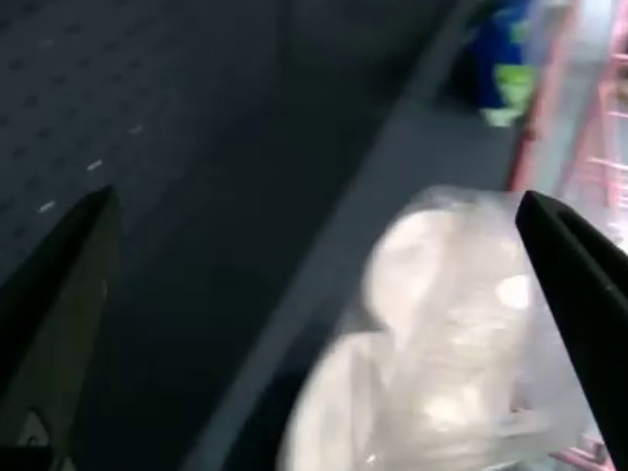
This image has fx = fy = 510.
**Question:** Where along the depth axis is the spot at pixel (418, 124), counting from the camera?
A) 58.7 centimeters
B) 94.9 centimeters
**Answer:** A

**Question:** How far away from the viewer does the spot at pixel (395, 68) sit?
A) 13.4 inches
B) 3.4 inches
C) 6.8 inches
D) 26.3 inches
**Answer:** D

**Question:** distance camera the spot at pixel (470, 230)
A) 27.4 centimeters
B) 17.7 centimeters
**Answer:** A

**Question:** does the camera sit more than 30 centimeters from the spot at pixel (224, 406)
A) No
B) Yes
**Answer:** B

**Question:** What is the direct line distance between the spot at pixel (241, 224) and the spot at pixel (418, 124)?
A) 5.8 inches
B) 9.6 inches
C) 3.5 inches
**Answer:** B

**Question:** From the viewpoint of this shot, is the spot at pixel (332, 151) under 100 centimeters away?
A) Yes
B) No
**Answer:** A

